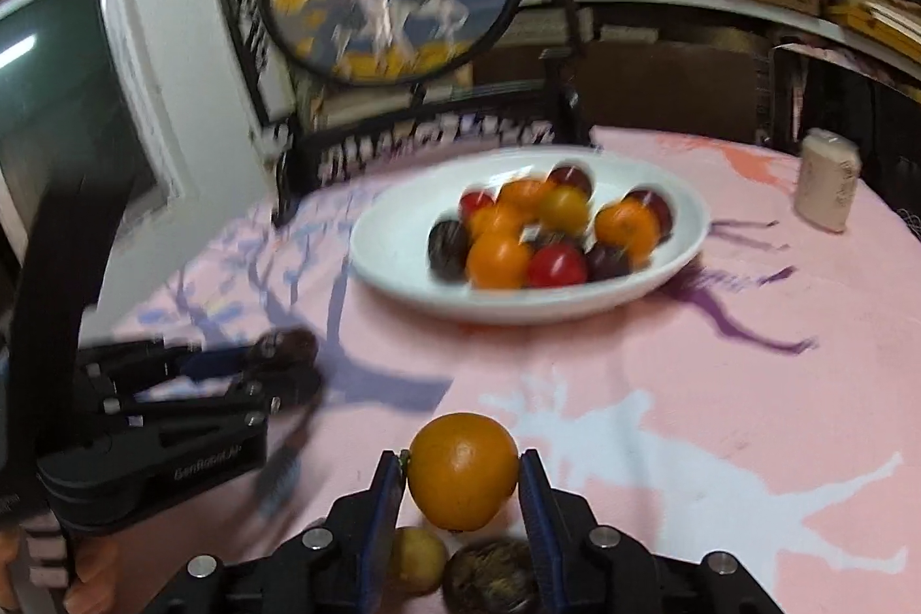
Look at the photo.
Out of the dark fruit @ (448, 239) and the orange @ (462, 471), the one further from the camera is the dark fruit.
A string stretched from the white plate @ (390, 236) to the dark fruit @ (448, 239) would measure 9.1 centimetres.
